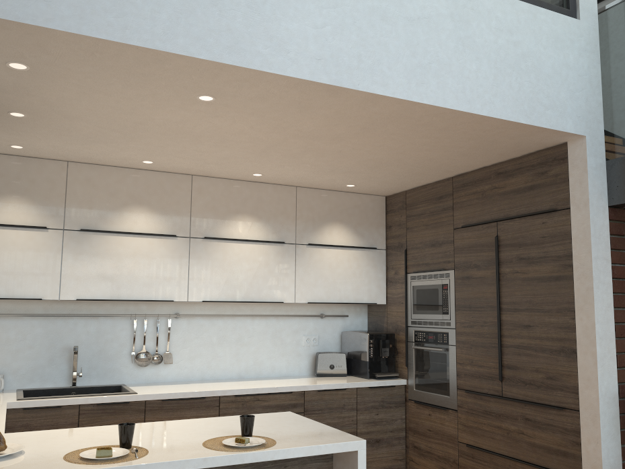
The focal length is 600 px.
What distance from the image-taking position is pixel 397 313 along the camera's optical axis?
497cm

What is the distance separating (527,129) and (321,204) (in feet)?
6.66

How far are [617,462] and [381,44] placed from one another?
8.36 feet

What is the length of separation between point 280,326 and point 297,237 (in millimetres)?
785

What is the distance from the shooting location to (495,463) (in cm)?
386

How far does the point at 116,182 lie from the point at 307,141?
4.99ft

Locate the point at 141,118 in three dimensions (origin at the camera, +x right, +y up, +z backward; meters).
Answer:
(-0.91, 0.61, -3.18)

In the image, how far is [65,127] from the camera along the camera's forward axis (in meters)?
3.35

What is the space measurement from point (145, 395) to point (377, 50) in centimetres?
261

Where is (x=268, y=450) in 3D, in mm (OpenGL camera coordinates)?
(-175, -851, -2355)

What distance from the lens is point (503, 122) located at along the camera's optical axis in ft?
10.4

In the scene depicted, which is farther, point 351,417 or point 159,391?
point 351,417

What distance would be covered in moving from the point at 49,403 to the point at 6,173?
1.50 meters

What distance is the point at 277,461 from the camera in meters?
2.60

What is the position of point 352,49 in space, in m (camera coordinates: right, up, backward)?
(0.19, 0.85, -2.74)

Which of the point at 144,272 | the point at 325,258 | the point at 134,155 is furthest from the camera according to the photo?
the point at 325,258

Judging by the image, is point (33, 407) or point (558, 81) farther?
point (33, 407)

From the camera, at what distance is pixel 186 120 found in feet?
10.5

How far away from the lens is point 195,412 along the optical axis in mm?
4044

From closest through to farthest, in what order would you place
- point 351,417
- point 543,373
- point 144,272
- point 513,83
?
point 513,83 < point 543,373 < point 144,272 < point 351,417

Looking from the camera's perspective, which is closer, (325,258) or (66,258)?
(66,258)

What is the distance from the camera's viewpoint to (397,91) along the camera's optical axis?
2.83 metres

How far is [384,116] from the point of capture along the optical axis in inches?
121
